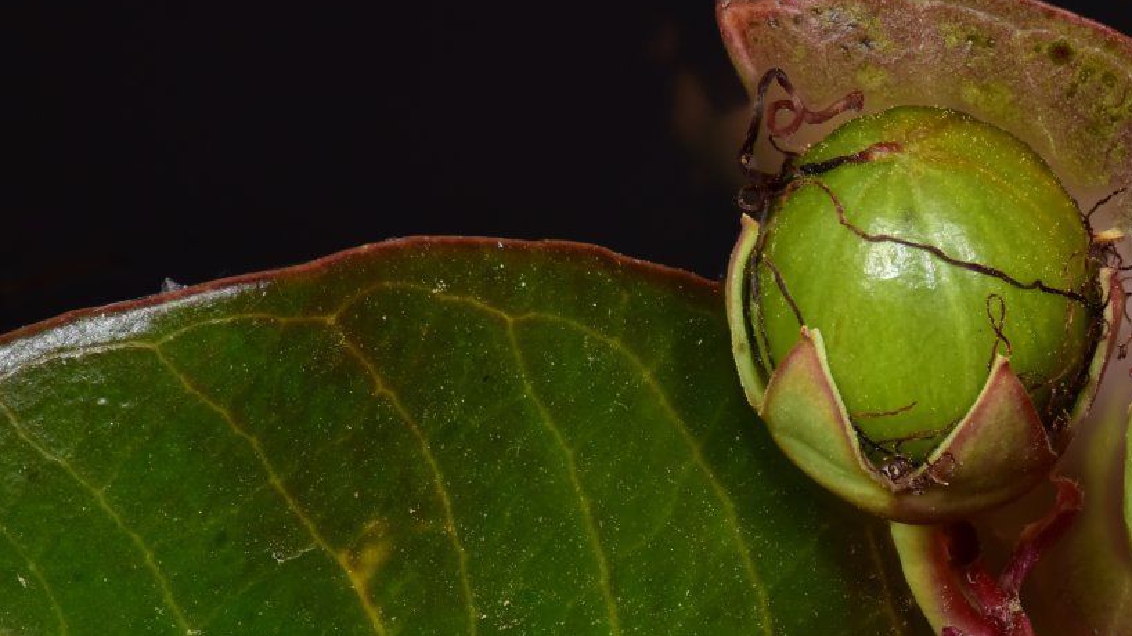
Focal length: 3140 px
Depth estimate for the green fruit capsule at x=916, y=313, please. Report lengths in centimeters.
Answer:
7.6 centimeters
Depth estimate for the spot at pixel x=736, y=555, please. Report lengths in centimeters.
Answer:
8.5 centimeters
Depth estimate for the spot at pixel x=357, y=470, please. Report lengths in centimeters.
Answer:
8.2 centimeters
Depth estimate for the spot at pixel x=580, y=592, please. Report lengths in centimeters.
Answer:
8.4 centimeters
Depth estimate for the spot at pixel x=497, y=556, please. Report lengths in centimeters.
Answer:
8.3 centimeters
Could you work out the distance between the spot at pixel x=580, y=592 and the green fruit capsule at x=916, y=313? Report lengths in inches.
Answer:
0.6 inches
